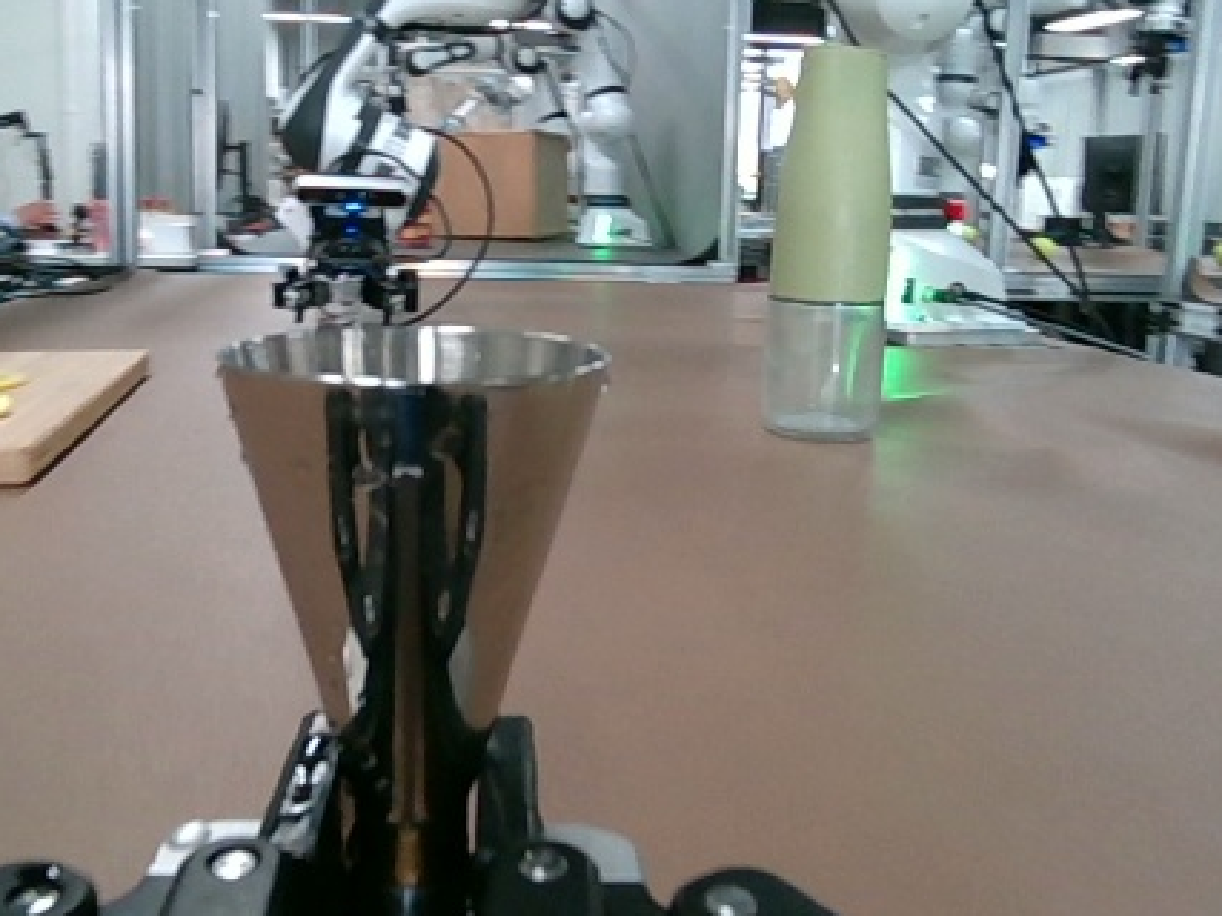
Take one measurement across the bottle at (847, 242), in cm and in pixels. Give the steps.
True size ~ 6.6 cm
Edge pixels: (774, 239), (888, 244)
Size in pixels = sqrt((888 - 774)**2 + (244 - 239)**2) = 114 px
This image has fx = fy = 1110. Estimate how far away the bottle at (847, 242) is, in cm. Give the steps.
Depth = focal length * true size / size in pixels = 1110 * 6.6 / 114 = 64.3 cm
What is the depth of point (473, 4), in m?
1.138
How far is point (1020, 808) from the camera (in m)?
0.262
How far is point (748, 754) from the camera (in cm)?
28.6
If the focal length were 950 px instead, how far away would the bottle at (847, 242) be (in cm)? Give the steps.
Depth = focal length * true size / size in pixels = 950 * 6.6 / 114 = 55.0 cm
